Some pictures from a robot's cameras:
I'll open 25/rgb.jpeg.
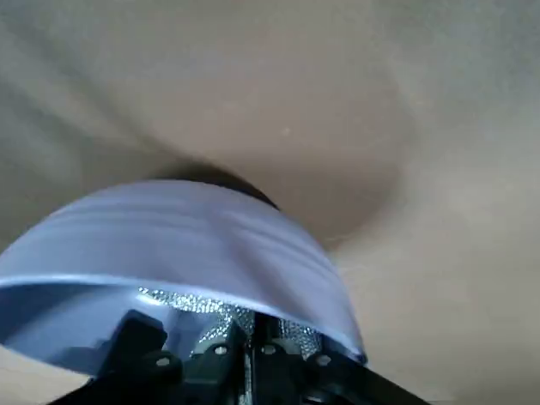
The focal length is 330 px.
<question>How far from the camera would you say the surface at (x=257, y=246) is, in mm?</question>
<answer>98</answer>
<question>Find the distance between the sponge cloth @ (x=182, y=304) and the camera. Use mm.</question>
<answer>147</answer>
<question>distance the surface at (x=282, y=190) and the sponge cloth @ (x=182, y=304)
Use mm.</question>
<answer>68</answer>
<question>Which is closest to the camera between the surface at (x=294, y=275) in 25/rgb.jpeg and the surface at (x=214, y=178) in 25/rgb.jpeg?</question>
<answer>surface at (x=294, y=275) in 25/rgb.jpeg</answer>
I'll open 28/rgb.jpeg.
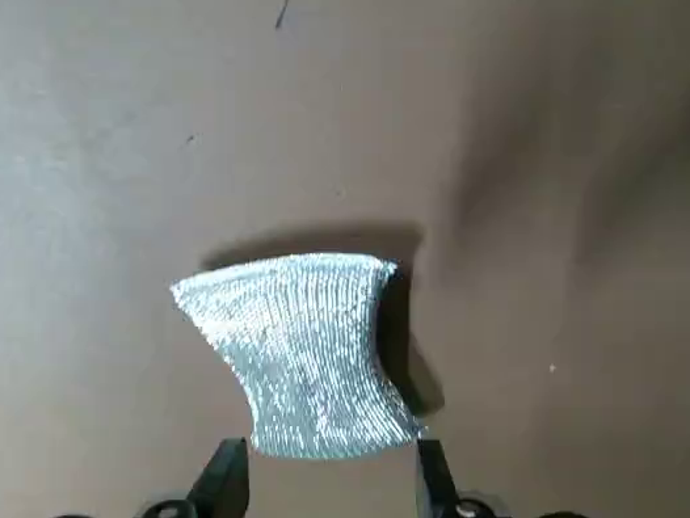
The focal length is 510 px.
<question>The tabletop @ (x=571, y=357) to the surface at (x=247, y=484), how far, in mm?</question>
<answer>169</answer>
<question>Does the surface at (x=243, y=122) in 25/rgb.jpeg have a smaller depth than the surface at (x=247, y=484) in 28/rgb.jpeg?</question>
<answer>Yes.</answer>
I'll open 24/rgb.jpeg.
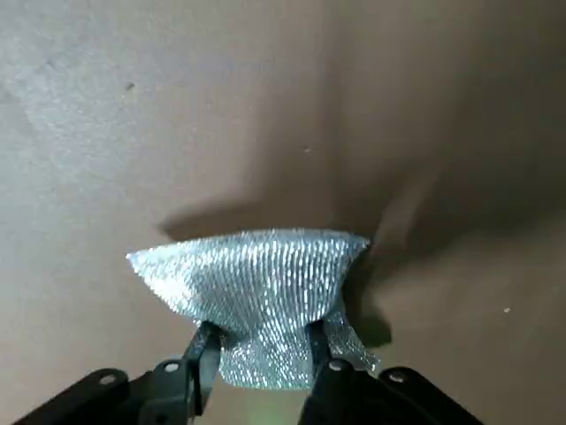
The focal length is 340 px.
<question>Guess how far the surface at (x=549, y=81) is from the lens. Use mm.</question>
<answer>103</answer>
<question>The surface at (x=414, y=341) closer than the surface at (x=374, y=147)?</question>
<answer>No.</answer>
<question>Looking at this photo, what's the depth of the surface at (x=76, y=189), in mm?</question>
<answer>130</answer>
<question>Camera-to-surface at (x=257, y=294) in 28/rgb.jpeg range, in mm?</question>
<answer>211</answer>
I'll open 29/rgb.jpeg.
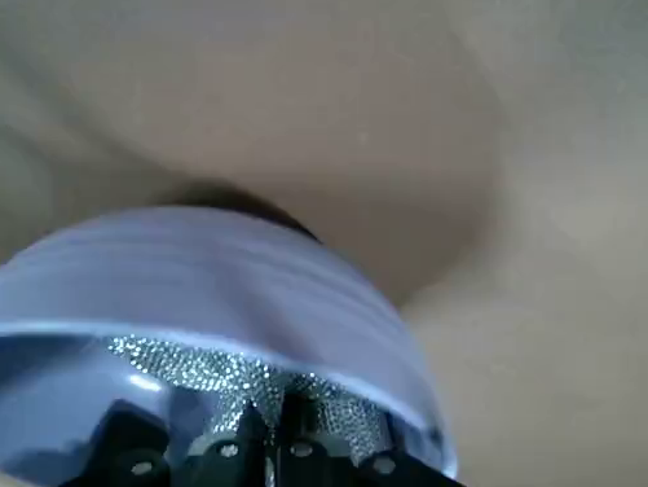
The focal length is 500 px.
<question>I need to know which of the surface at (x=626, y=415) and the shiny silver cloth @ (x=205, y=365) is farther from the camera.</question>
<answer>surface at (x=626, y=415)</answer>
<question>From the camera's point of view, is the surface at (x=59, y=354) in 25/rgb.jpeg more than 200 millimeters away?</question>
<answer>No.</answer>
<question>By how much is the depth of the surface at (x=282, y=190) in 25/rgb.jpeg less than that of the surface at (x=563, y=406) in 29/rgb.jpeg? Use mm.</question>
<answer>90</answer>
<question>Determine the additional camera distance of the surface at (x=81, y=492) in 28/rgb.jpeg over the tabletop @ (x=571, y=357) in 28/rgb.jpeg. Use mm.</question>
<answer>62</answer>
